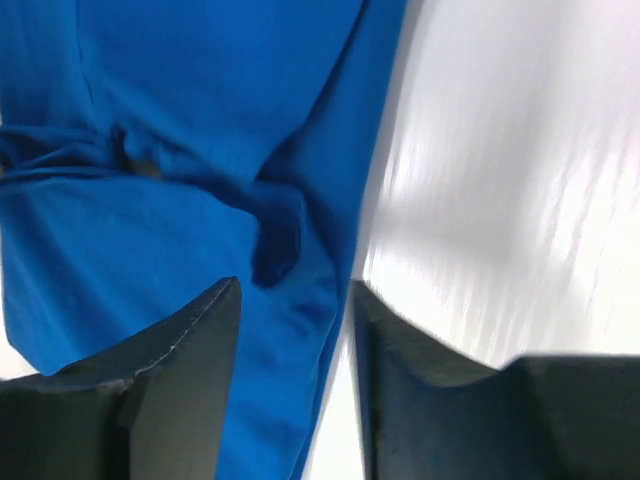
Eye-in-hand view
Q: What distance is there between the surface at column 639, row 213 and the surface at column 74, row 86?
A: 247mm.
Q: distance camera the surface at column 74, row 86
A: 212mm.
Q: Can you tell me whether the surface at column 255, row 303 or the surface at column 289, row 55 is closer to the camera?
A: The surface at column 289, row 55.
